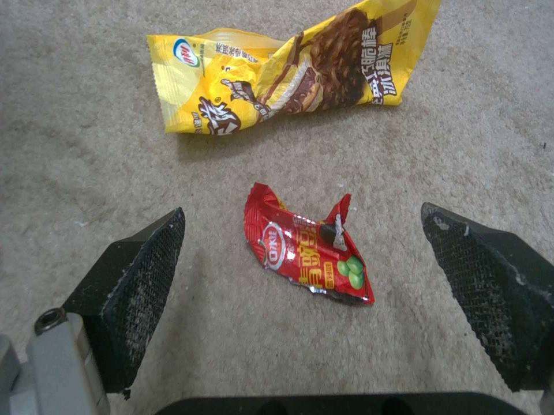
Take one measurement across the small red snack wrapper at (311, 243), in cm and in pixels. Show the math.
Real span ~ 6.0 cm
Edges: (244, 235), (358, 250)
Span in the image = sqrt((358 - 244)**2 + (250 - 235)**2) = 115 px
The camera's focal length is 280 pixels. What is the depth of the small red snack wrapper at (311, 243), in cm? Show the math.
Distance = focal length * real span / span in the image = 280 * 6.0 / 115 = 14.6 cm
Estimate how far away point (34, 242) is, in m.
0.130
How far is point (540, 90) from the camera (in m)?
0.295
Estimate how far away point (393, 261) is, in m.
0.166
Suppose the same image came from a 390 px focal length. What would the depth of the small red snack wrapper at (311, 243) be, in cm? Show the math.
Distance = focal length * real span / span in the image = 390 * 6.0 / 115 = 20.3 cm
